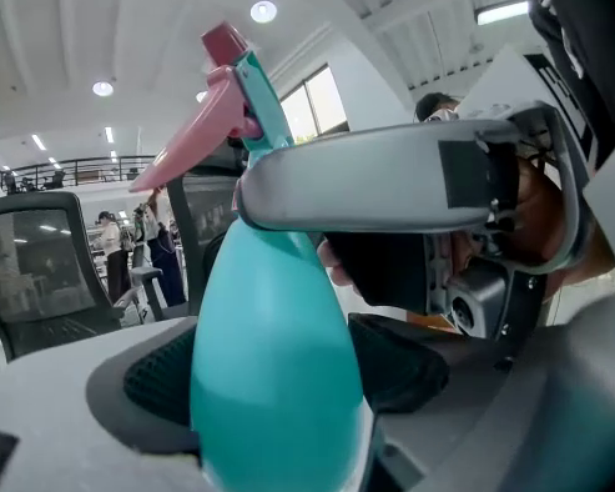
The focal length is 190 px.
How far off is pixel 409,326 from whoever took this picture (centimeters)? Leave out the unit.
9.0
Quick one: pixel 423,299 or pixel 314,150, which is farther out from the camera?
pixel 423,299
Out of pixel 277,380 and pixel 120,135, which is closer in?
pixel 277,380
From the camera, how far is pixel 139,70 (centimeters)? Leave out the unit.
212.0
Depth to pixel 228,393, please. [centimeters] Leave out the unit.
6.6
